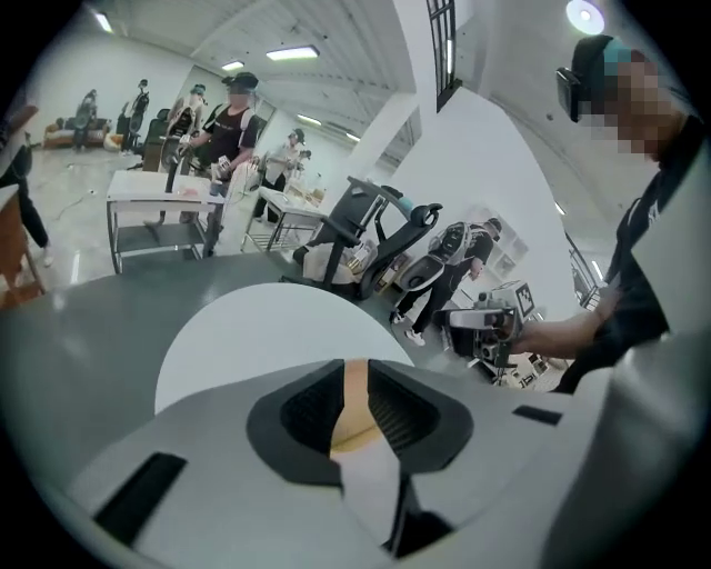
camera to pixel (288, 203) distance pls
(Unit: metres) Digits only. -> 1.48
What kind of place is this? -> It is a large, bright indoor room with white walls and ceiling lights, where several people are at work.
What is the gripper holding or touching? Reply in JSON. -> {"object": "a tan, flat-looking piece between the jaws", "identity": "unclear"}
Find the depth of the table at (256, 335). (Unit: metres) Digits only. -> 0.25
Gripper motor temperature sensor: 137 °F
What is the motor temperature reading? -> The gripper motor temperature reads 137 °F.
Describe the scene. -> A wide fisheye view shows a bright room with several people standing around, some near white tables. A person in a cap and dark top stands close by on the right, holding a gripper-like device. An exercise bike-like machine stands near the middle, and a person wearing a backpack is bending forward behind it.
